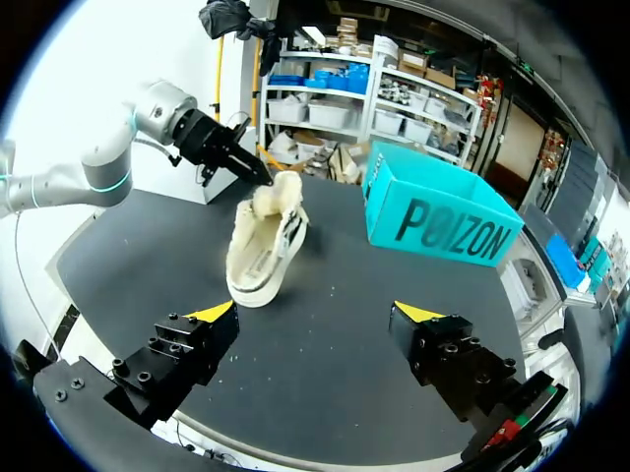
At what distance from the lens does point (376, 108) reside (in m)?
1.810

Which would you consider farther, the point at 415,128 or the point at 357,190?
the point at 415,128

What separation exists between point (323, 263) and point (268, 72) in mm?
2147

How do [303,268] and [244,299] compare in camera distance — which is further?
[303,268]

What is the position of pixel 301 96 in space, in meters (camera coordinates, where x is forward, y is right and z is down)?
(1.950, -0.162, -1.527)

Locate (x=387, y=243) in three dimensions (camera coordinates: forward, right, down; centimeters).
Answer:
(42.1, 15.0, 2.0)

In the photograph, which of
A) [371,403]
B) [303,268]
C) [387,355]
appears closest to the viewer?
[371,403]

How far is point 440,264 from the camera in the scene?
0.406 meters

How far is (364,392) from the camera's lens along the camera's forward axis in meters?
0.206

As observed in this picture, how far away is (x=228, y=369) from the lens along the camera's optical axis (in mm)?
211

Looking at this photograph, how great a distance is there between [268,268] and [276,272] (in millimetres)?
13

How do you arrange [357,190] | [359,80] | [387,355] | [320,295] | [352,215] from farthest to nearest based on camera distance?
1. [359,80]
2. [357,190]
3. [352,215]
4. [320,295]
5. [387,355]

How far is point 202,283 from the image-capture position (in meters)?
0.306

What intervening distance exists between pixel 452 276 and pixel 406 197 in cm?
21.2

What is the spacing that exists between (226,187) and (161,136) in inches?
12.89

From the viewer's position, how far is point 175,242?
36.7 centimetres

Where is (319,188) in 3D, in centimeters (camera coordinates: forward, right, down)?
(60.3, 0.9, -13.5)

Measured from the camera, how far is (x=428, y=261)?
16.17 inches

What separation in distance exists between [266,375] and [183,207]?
0.446 m

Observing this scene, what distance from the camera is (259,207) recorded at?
0.344 metres

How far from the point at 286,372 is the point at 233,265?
0.555 ft

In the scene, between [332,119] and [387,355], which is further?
[332,119]

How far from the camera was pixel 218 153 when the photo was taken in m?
0.281
